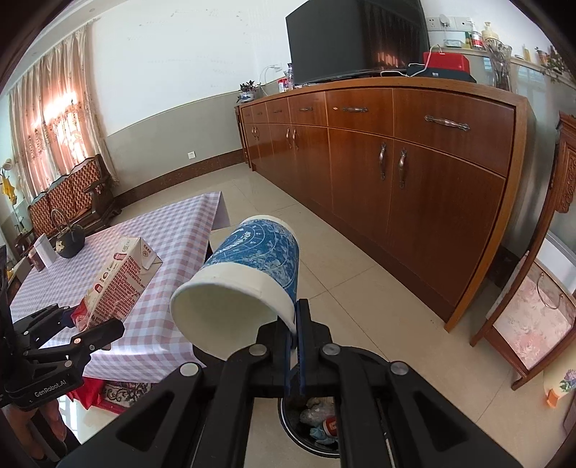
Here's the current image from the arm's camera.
Please report the distance between the lens and pixel column 212, row 116. Answer in meters. 2.25
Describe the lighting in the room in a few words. bright daylight, glowing through the curtains
Is the separation between the long wooden sideboard at column 414, row 151 and the camera under 0.8 m? Answer yes or no. yes
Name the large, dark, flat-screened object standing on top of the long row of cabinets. a television
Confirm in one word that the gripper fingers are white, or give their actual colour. Black
